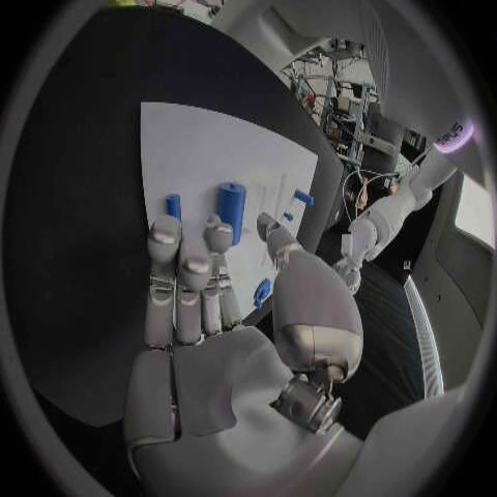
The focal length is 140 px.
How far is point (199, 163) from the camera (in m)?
0.130
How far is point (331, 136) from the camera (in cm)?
102.0
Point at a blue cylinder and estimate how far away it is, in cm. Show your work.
Location: (230, 197)
Edges: (218, 212), (243, 214)
Size in the image = √((243 - 218)² + (214 - 212)²) = 25 px
True size ≈ 2.8 cm
Distance = focal length · true size / size in the image = 140 · 2.8 / 25 = 15.7 cm
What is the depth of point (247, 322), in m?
0.453
